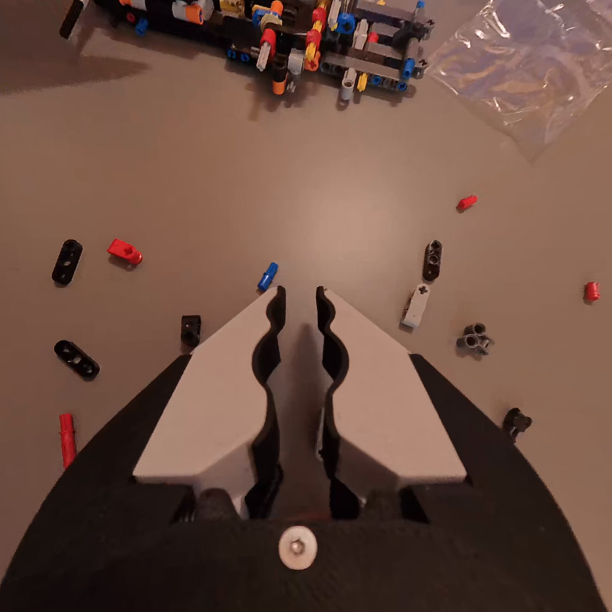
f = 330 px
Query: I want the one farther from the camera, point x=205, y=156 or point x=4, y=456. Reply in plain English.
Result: Point x=205, y=156 is more distant.
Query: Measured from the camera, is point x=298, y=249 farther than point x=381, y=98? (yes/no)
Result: no
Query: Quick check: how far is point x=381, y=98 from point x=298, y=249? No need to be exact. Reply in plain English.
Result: ~12 centimetres
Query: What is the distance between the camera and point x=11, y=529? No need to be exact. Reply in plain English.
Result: 14 centimetres from the camera.
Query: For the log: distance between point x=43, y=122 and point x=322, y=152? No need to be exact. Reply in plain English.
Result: I'd say 16 centimetres.
